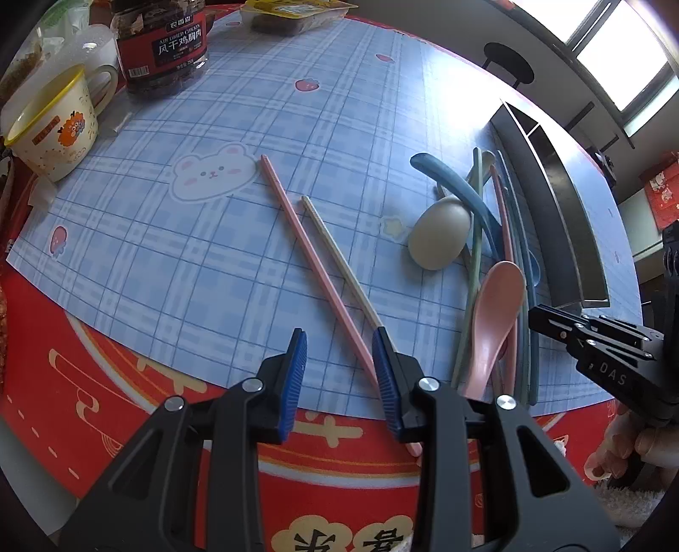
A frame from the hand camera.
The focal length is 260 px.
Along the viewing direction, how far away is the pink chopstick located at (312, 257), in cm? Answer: 15.4
